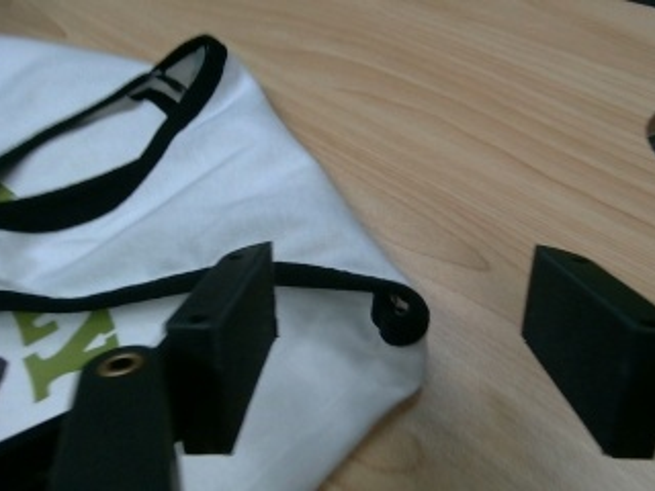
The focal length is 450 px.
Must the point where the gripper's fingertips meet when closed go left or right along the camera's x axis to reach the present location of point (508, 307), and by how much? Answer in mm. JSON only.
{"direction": "right", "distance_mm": 41}

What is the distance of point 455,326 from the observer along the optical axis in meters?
0.137

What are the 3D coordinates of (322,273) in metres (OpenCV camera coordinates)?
(-0.001, 0.008, 0.130)

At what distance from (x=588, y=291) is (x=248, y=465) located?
0.094 metres

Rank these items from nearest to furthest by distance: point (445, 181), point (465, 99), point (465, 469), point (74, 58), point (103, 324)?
point (465, 469) → point (103, 324) → point (445, 181) → point (465, 99) → point (74, 58)

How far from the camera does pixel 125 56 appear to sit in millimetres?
252

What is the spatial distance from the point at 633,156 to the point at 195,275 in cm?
16.9

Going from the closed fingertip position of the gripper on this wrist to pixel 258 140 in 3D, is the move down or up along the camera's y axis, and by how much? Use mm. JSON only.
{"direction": "up", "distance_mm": 45}

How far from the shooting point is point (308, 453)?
117 mm

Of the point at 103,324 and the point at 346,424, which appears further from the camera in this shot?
the point at 103,324

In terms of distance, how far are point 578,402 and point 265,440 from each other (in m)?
0.080

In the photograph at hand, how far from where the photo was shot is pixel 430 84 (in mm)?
205

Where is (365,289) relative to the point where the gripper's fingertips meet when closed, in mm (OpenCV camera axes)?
(-6, 6, 11)

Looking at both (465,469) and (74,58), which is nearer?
(465,469)

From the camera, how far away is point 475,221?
0.158 meters

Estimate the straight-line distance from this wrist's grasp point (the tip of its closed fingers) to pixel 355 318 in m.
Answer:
0.031

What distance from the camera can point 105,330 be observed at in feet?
0.490

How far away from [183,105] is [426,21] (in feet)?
0.454

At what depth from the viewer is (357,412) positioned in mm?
121

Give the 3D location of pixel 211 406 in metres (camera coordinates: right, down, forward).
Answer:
(-0.017, 0.024, 0.069)

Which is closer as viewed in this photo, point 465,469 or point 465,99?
point 465,469

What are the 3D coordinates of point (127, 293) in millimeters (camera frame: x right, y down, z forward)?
(-64, 16, 148)

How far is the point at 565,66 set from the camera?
0.200 meters

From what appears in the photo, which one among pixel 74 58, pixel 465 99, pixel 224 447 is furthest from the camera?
pixel 74 58

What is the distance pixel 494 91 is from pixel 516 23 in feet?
0.190

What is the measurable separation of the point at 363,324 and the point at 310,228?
34 mm

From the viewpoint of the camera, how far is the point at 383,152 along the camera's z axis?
184mm
